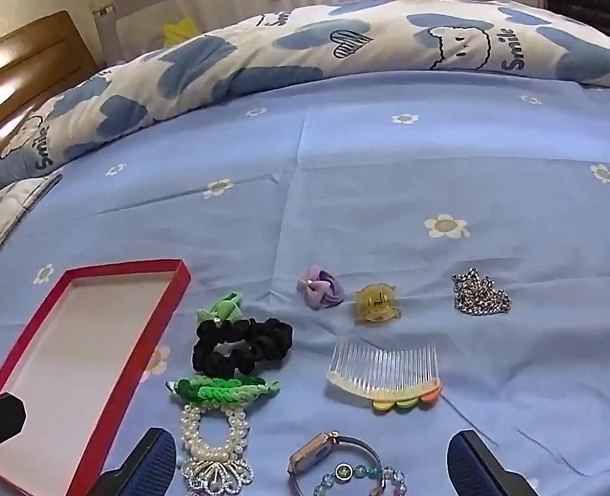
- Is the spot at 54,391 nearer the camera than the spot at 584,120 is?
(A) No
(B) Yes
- (B)
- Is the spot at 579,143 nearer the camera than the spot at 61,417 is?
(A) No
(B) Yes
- (A)
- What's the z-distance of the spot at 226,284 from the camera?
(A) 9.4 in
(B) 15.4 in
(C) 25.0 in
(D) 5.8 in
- (B)
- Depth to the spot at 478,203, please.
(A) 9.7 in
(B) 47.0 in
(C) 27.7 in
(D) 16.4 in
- (D)
